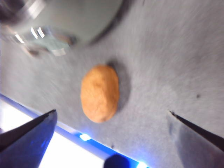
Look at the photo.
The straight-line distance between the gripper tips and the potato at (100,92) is 108 mm.
